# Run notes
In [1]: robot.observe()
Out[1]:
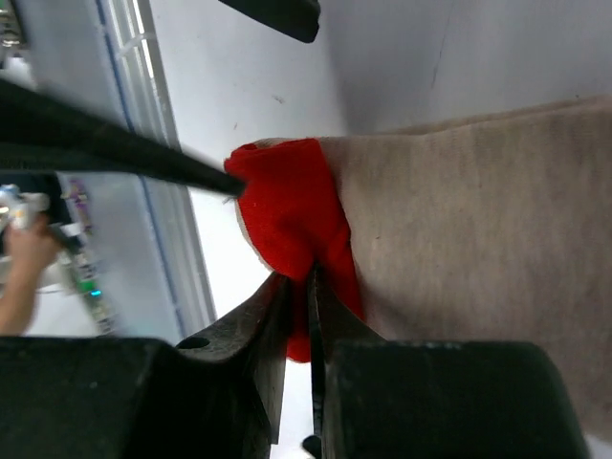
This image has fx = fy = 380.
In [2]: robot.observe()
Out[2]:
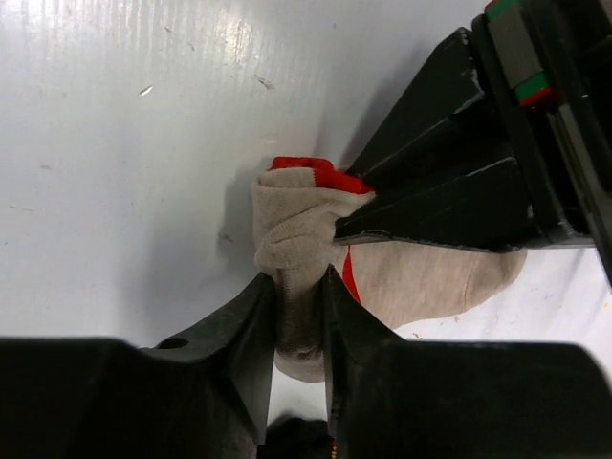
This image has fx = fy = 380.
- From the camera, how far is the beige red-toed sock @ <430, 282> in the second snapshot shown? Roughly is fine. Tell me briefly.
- The depth is 182 millimeters.
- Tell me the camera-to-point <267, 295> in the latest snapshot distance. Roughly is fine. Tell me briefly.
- Estimated at 113 millimeters.
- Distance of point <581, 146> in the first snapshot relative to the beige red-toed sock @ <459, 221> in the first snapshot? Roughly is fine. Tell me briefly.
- approx 35 millimeters
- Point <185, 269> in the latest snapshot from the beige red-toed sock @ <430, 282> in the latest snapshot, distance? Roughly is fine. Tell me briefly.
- Estimated: 113 millimeters.
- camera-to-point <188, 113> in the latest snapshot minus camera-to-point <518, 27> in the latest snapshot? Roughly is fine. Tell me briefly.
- by 39 millimeters
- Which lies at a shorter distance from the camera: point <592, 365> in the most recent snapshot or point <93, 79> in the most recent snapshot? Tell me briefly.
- Point <592, 365> in the most recent snapshot.
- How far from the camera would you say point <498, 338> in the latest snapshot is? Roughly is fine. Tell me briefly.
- I'd say 242 millimeters.
